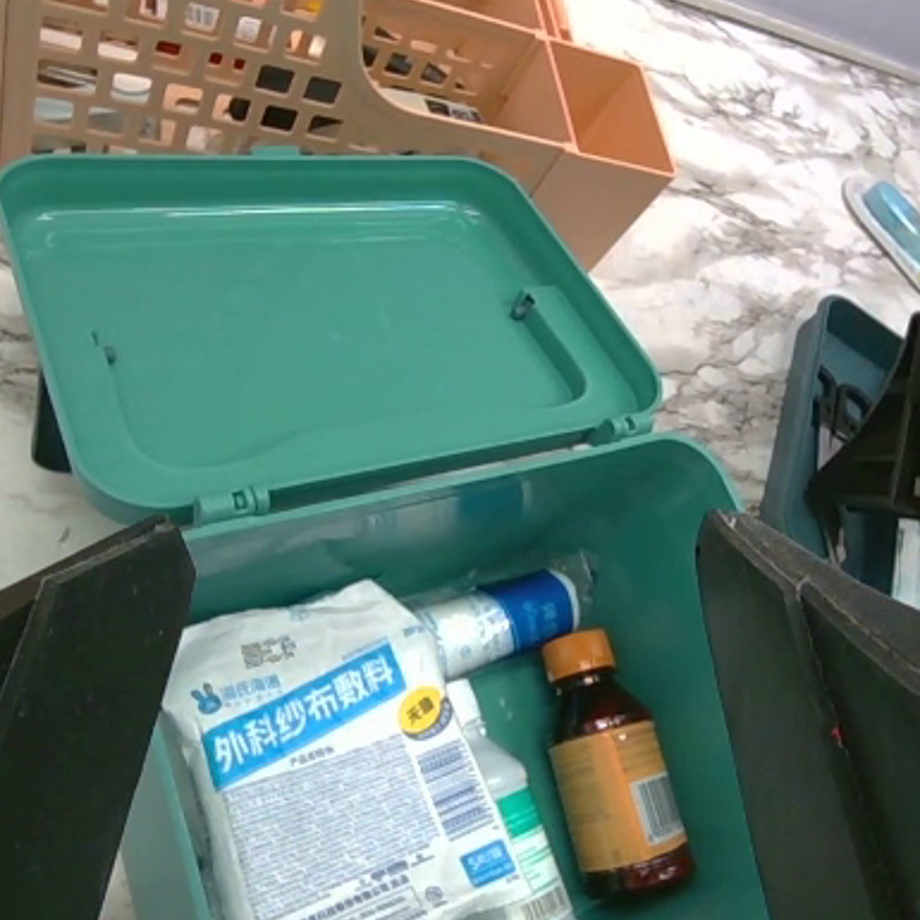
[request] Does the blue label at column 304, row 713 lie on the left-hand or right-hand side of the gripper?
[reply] Left
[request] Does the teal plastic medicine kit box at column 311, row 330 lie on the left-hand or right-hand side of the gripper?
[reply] Left
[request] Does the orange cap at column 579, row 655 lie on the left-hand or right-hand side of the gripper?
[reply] Right
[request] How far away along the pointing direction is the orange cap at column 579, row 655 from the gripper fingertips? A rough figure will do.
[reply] Approx. 9 centimetres
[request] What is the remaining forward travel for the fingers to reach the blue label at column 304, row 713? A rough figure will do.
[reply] Approx. 3 centimetres
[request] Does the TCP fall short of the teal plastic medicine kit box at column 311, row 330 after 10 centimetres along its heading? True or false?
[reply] True
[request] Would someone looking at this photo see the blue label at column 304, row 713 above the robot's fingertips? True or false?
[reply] False
